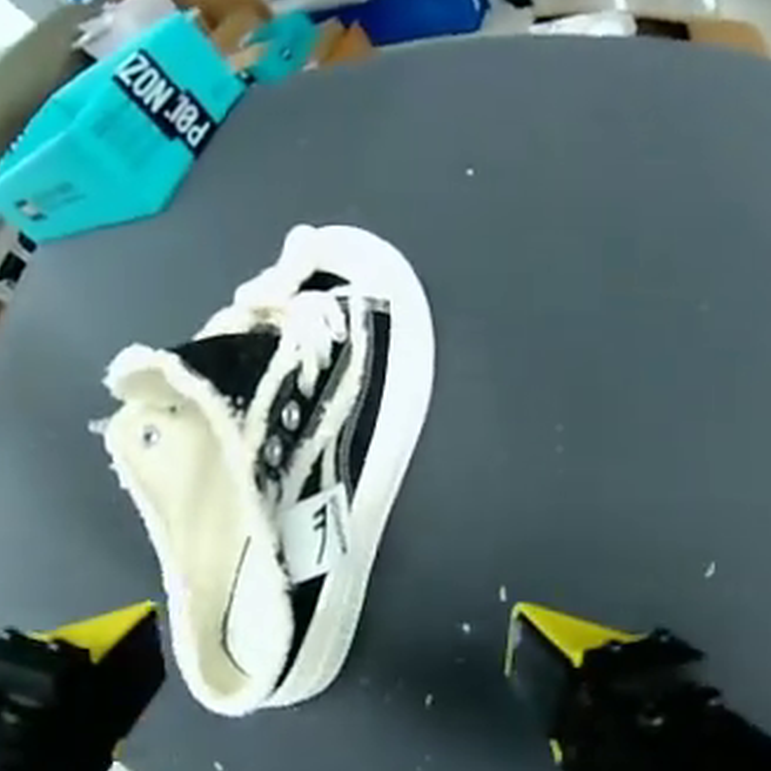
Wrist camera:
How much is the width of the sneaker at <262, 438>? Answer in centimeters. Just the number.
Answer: 14.2
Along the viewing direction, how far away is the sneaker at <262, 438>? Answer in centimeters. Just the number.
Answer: 16.6
